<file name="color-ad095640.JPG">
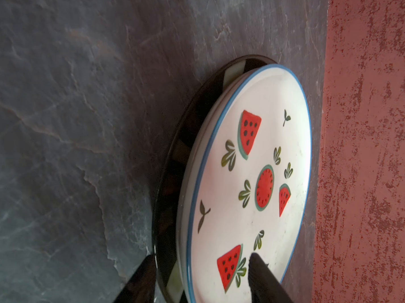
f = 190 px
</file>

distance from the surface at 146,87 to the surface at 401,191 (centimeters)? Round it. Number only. 46
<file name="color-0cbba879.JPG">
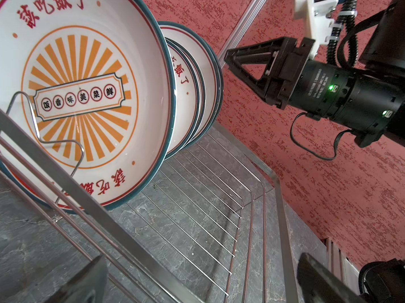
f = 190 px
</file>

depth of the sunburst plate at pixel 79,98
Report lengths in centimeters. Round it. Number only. 19
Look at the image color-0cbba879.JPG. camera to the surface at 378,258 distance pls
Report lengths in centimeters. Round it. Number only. 58
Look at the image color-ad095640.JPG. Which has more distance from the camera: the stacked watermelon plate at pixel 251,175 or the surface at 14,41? stacked watermelon plate at pixel 251,175
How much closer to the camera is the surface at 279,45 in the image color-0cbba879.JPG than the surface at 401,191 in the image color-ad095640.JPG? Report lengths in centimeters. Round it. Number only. 12
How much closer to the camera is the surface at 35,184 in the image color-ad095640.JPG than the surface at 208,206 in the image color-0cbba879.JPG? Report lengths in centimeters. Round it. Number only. 28
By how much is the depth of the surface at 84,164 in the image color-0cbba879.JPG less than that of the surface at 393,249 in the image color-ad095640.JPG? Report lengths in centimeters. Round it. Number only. 19
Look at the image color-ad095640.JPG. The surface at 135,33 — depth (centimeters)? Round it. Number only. 11
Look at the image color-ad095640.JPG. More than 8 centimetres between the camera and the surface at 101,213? yep
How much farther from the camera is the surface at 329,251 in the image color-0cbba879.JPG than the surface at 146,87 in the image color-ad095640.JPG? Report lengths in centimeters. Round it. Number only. 46
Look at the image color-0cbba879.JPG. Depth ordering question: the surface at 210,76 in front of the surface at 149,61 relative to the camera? nope
